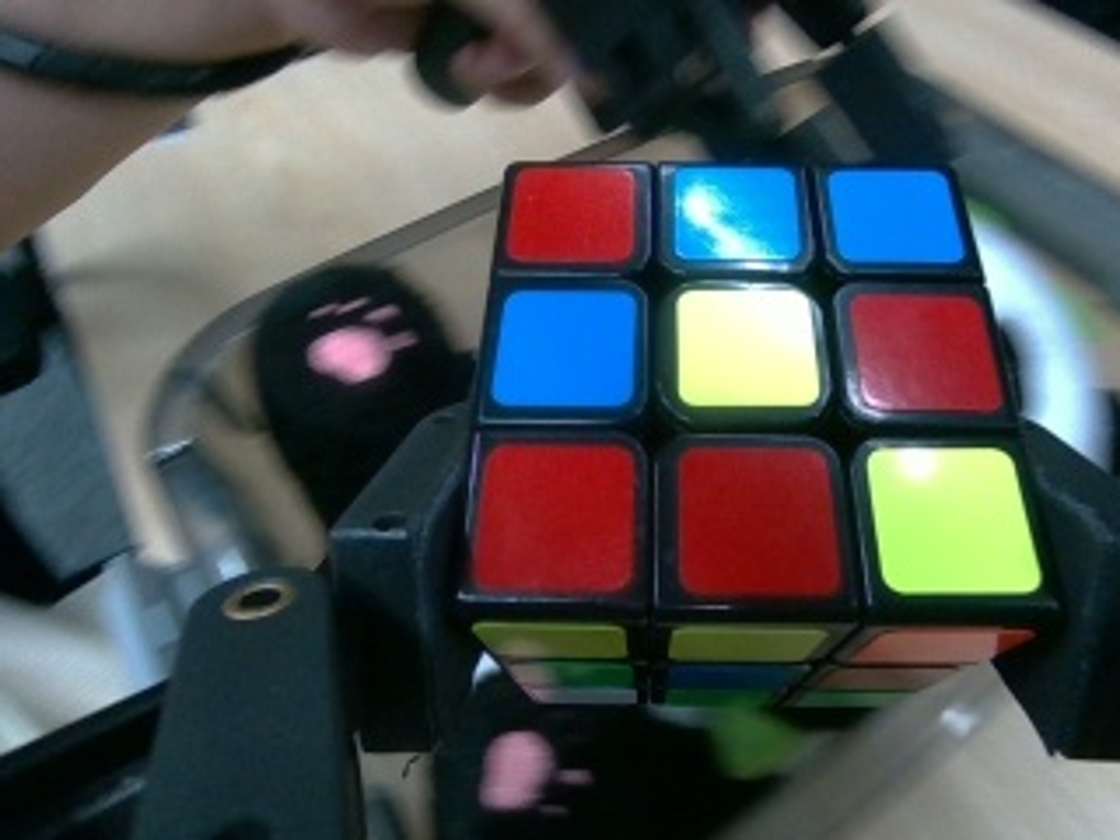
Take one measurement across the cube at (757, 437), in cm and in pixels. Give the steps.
Actual size ~ 5.3 cm
Edges: (477, 437), (1016, 437)
Size in pixels = 1016 - 477 = 539 px
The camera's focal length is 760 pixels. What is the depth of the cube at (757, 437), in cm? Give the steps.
Distance from the camera = focal length * actual size / size in pixels = 760 * 5.3 / 539 = 7.5 cm
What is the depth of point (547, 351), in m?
0.08
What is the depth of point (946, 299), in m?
0.08
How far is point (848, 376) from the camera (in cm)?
7.7
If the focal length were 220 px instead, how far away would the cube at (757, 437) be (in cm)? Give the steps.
Distance from the camera = focal length * actual size / size in pixels = 220 * 5.3 / 539 = 2.2 cm
